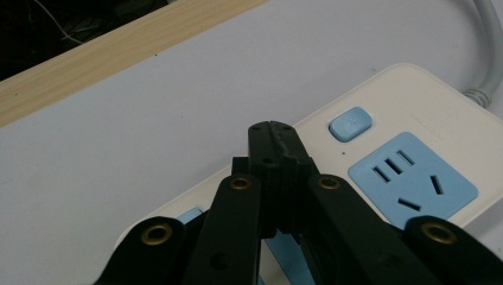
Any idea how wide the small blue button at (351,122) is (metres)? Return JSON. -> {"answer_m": 0.012}
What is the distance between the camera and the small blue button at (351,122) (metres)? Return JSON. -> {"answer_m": 0.115}
